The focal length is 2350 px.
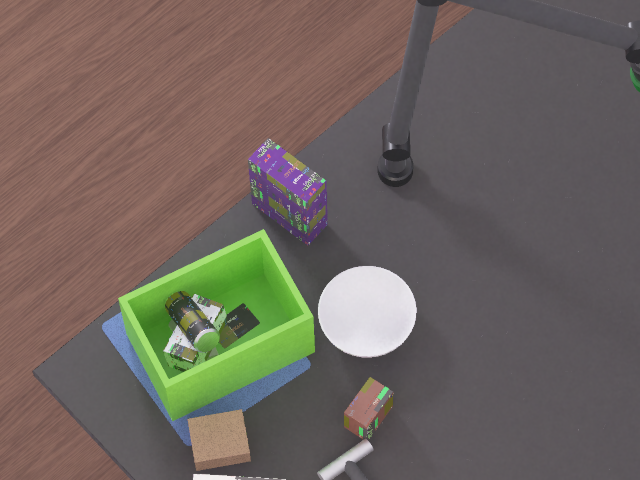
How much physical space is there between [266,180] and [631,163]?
2.411 feet

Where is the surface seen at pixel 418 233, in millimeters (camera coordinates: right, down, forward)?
(191, -13, 4549)

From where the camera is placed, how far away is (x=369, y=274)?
446.9cm

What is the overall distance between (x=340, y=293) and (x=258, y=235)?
0.717 feet

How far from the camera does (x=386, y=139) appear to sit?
4.472 meters

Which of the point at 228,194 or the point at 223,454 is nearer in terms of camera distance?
the point at 223,454

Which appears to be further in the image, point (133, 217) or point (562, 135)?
point (133, 217)

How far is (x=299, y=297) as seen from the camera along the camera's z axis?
169.57 inches

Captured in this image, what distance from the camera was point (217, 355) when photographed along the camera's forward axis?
439.3 centimetres

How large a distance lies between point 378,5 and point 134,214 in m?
0.802

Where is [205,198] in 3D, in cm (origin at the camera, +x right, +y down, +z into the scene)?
(-26.8, -9.7, 549.7)

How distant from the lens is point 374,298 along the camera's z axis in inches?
176.57

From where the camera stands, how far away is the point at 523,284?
4.499 metres

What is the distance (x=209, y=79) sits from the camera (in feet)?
18.478

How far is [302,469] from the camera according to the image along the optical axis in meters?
4.347

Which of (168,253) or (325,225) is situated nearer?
(325,225)

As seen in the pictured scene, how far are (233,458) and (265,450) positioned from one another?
0.237 ft
